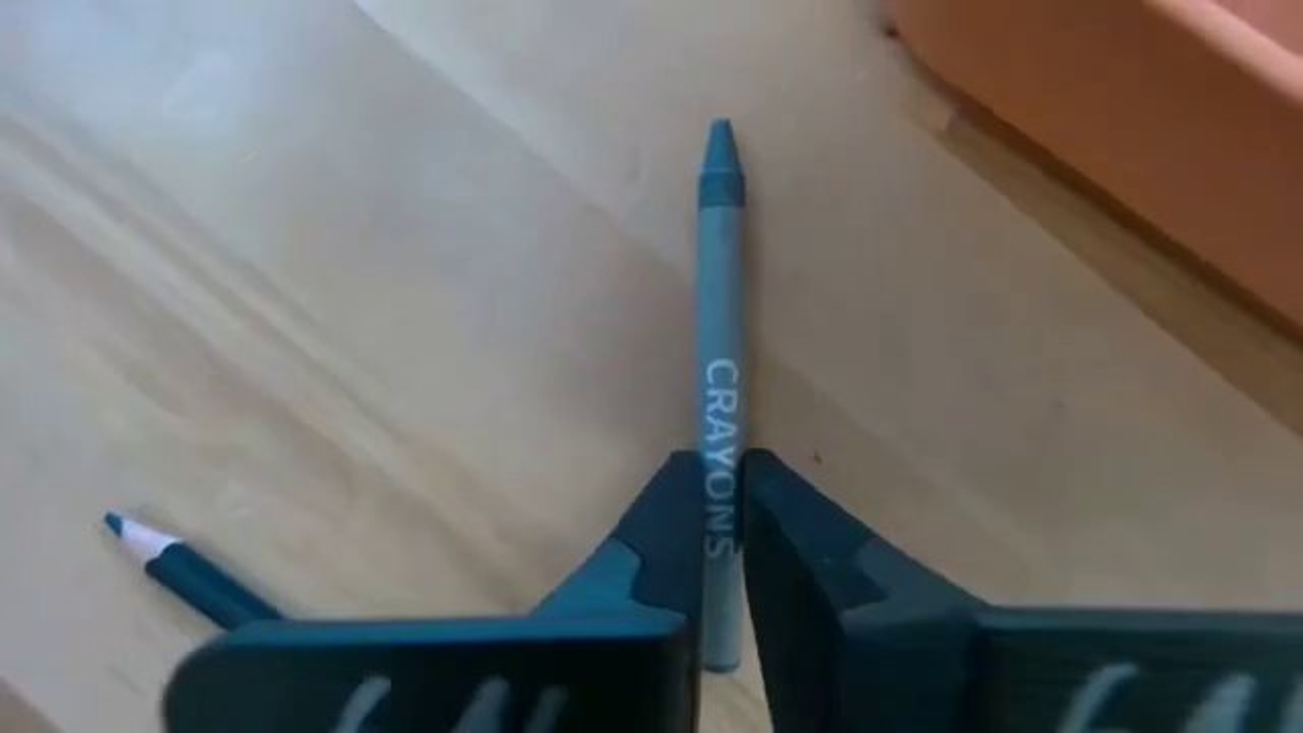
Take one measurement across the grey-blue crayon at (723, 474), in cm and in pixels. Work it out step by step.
True span ≈ 8.1 cm
Edges: (718, 119), (727, 672)
Span in pixels = √((727 - 718)² + (672 - 119)²) = 553 px
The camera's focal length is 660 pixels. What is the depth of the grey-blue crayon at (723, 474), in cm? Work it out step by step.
Depth = focal length × true span / span in pixels = 660 × 8.1 / 553 = 9.7 cm
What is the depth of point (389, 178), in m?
0.101
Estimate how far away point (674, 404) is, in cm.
10.0
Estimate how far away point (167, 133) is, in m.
0.102
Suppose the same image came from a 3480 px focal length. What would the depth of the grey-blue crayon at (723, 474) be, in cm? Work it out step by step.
Depth = focal length × true span / span in pixels = 3480 × 8.1 / 553 = 51.0 cm
